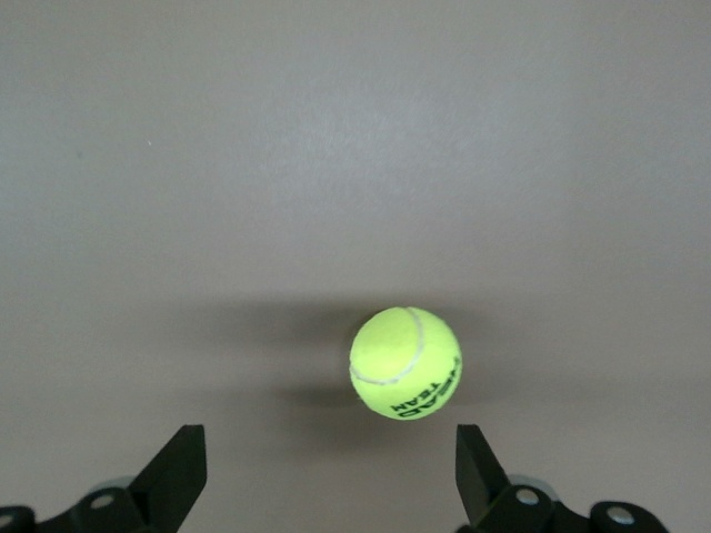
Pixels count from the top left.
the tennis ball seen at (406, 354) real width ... 50 millimeters
